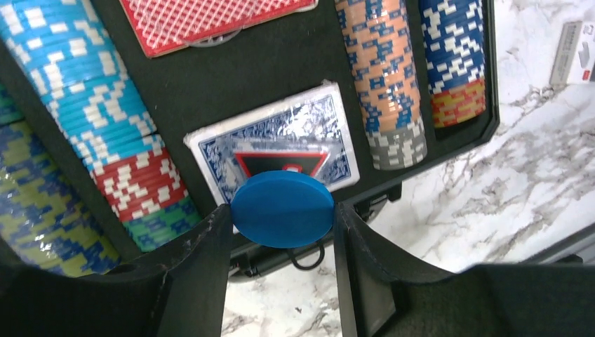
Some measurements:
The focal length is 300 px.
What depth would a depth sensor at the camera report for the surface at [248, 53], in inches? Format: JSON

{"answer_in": 6.4}

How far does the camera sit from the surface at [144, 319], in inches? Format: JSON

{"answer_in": 2.2}

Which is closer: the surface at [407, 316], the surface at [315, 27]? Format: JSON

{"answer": "surface at [407, 316]"}

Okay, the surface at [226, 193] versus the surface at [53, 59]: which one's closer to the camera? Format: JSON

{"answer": "surface at [53, 59]"}

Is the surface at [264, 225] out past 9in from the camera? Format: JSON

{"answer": false}

